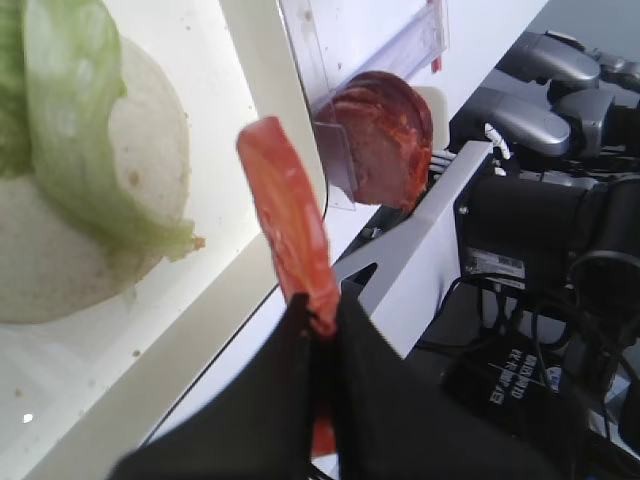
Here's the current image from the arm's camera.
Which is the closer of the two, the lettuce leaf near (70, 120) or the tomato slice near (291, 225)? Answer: The tomato slice.
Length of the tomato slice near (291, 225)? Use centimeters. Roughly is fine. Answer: 5 cm.
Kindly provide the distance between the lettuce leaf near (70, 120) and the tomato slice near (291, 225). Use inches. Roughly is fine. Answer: 3 in.
